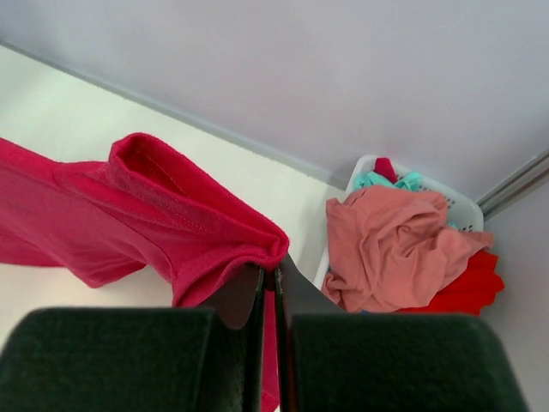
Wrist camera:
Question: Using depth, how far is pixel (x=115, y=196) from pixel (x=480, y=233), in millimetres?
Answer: 648 mm

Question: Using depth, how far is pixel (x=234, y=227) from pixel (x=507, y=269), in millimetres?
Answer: 592 mm

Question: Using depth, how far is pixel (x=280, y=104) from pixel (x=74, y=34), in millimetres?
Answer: 470 mm

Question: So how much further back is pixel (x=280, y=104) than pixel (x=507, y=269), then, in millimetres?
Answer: 105 mm

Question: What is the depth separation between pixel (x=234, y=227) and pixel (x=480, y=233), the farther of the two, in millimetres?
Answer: 479 mm

